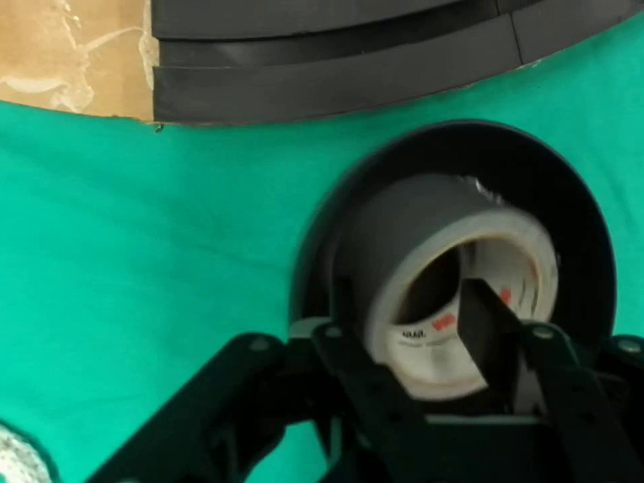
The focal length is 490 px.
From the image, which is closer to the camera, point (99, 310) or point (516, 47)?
point (516, 47)

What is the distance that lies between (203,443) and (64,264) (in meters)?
0.227

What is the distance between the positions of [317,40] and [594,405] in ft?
0.665

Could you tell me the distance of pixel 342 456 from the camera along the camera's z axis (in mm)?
96

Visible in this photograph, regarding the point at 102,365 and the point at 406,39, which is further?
the point at 102,365

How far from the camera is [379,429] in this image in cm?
8.4

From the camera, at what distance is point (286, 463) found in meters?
0.325

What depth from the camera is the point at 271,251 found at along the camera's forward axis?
28.8cm

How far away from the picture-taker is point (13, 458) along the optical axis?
28.8cm

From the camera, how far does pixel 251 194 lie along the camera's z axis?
0.279 meters

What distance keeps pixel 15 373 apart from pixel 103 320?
6.1 cm

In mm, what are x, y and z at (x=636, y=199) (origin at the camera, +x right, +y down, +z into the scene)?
(193, -26, 303)

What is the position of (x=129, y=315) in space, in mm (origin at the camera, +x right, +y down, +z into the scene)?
(-113, 44, 288)

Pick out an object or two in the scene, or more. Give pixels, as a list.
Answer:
- seal tape (408, 225)
- black bowl (583, 268)

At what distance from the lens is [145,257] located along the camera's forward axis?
0.921ft

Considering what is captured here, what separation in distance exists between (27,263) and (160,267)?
7.2 cm

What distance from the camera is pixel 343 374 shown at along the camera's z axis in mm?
101

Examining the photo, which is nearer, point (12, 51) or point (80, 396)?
point (12, 51)
